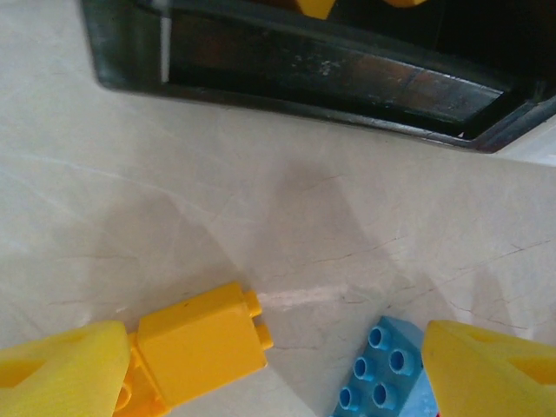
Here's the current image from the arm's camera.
Question: If the robot grabbed the blue brick near (382, 382) when it meant to grab the yellow brick near (200, 343), did it err to the right or left?
Answer: right

Question: Which way, right or left, should the view swing so the shot moves off the yellow brick near (200, 343) and onto the blue brick near (382, 382)?
Answer: right

